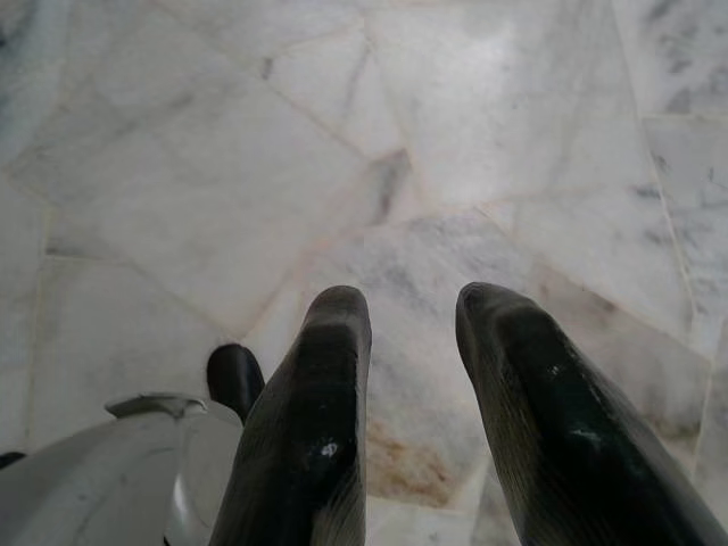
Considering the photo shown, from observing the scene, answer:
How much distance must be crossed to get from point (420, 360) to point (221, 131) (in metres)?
0.429

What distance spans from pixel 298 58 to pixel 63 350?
1.704ft

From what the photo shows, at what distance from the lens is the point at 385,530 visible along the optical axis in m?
0.633

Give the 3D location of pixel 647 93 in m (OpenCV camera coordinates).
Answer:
(0.449, -0.278, 0.715)

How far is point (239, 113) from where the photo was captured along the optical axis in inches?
25.63

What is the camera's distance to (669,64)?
722 millimetres

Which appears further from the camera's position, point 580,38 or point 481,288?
point 580,38

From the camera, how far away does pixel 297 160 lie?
2.147 ft

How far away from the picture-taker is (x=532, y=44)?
27.61 inches

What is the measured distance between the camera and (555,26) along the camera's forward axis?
707 millimetres

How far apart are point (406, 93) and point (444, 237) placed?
219mm

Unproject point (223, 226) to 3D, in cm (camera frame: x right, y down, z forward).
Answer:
(-19.3, -6.0, 64.1)

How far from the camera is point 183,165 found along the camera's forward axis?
64.0cm

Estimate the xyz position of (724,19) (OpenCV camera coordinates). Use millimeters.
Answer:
(582, -403, 737)

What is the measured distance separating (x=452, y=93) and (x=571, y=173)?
218 mm

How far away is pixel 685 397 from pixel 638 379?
3.12 inches

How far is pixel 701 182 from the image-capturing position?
0.716 m

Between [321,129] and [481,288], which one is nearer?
[481,288]

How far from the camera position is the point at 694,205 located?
0.712 m

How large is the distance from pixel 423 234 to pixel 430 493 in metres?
0.364

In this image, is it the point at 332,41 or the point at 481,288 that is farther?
the point at 332,41
